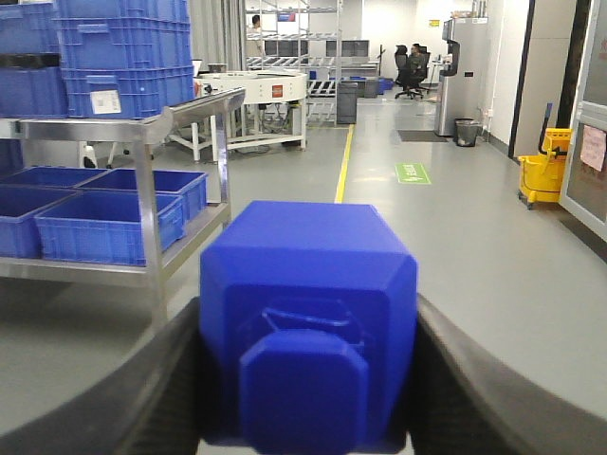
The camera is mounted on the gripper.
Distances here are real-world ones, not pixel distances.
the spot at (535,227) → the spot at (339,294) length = 10.8 feet.
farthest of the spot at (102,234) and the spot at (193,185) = The spot at (193,185).
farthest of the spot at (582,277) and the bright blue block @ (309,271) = The spot at (582,277).
